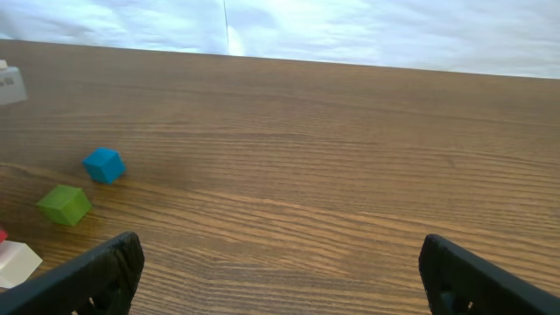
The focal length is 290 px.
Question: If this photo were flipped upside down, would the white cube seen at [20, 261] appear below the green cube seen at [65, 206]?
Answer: No

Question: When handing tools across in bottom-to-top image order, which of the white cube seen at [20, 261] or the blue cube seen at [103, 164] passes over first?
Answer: The white cube

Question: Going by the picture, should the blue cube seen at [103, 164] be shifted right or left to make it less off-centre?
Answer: Right

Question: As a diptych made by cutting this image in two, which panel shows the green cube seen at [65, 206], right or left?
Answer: Left

